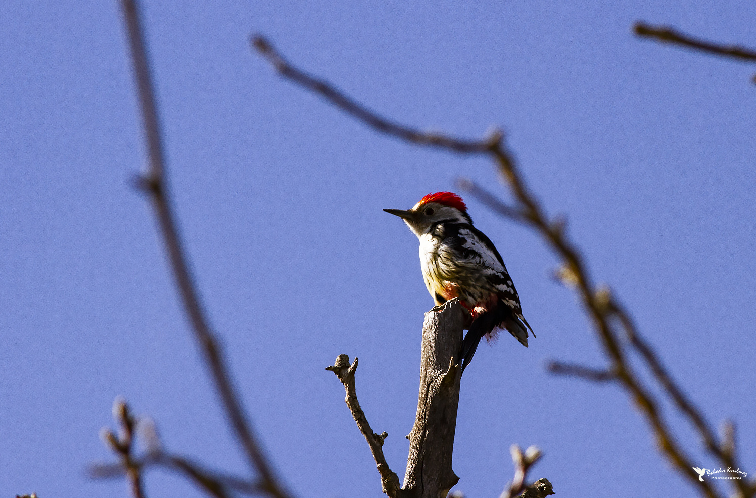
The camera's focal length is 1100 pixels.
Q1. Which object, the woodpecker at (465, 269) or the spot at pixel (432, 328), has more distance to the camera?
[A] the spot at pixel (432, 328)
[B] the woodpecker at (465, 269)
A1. [B] the woodpecker at (465, 269)

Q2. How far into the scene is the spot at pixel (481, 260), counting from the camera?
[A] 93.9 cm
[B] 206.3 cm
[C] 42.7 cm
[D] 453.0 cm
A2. [A] 93.9 cm

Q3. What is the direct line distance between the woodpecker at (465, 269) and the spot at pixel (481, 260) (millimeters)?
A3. 17 mm

